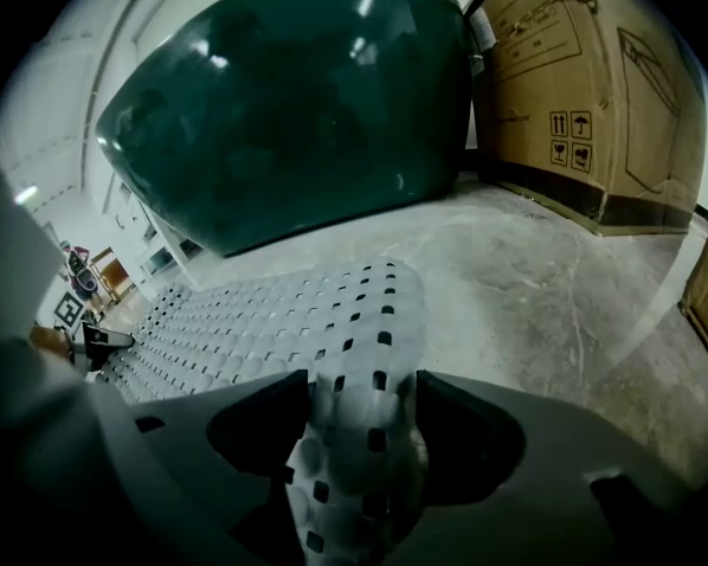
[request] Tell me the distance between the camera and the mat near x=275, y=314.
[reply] 5.8 inches
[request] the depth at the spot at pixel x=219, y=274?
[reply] 15.4 inches
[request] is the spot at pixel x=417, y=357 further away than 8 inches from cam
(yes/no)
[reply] no
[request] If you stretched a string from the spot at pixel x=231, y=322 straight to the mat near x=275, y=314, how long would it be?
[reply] 2.0 inches
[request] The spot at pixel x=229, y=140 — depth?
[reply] 9.5 inches
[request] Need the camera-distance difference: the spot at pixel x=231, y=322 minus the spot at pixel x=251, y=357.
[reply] 1.1 inches
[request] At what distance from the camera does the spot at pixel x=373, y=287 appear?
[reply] 5.6 inches
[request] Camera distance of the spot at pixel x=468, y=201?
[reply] 12.7 inches
